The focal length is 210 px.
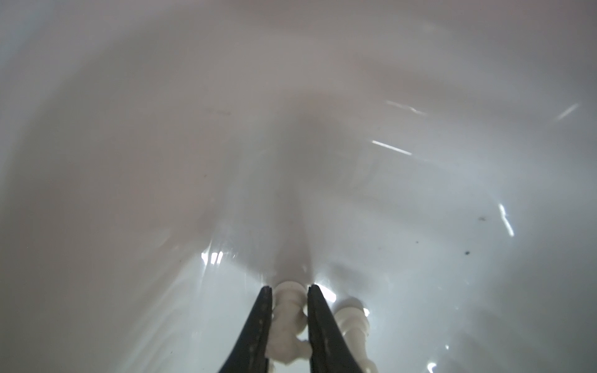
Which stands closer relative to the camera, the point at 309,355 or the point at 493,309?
the point at 309,355

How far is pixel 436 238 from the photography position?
9.4cm

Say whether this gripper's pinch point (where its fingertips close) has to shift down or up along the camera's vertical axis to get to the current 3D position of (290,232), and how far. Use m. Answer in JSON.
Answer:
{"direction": "up", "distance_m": 0.028}

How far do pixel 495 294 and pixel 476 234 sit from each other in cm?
3.2

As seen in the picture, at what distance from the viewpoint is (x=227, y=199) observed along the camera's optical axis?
0.304 ft

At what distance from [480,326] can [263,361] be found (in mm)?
109

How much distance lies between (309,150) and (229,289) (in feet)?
0.250

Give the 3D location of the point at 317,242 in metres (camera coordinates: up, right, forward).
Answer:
(-0.027, 0.012, 0.098)

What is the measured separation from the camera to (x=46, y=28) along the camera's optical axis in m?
0.080

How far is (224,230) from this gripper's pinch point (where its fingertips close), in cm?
4.2

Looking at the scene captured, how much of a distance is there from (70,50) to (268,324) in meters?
0.124

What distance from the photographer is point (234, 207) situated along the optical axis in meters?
0.094

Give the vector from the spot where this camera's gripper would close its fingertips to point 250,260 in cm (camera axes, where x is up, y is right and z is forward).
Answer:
(1.5, -1.9, 0.7)

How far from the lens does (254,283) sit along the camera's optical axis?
4.10 inches

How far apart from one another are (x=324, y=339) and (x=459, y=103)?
90 millimetres

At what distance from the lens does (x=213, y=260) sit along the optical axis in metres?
0.101

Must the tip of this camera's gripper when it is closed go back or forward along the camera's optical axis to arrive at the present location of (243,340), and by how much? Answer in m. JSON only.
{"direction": "back", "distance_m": 0.029}

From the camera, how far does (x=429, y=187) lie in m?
0.086

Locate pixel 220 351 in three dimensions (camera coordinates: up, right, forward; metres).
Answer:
(-0.088, -0.039, 0.115)

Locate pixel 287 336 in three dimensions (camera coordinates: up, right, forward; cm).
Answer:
(-5.6, -0.2, 8.1)

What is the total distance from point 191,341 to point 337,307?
8.1cm

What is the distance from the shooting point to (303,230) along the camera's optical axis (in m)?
0.096

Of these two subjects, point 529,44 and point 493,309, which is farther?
point 493,309

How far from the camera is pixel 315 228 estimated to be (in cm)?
9.6

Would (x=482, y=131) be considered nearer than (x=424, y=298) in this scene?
Yes
